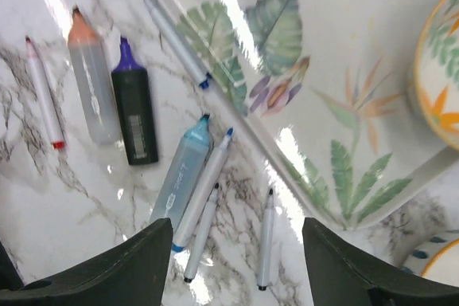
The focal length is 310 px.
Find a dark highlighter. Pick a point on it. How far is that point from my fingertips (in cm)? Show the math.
Where the fingertips would meet: at (236, 226), depth ≈ 14.9 cm
Dark highlighter: at (130, 76), depth ≈ 23.6 cm
Forward = object depth - fingertip depth = 23.6 - 14.9 = 8.7 cm
Right of the fingertips ≈ -8.5 cm
Down from the fingertips ≈ -10.2 cm
Total distance = sqrt(forward^2 + right^2 + down^2) = sqrt(8.7^2 + (-8.5)^2 + (-10.2)^2) = 15.9 cm
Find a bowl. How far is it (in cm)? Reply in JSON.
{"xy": [458, 53], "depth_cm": 25.1}
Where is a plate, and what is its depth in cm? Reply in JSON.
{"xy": [312, 67], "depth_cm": 25.4}
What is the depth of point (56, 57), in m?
0.246
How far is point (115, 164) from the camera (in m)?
0.257
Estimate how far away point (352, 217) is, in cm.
26.7
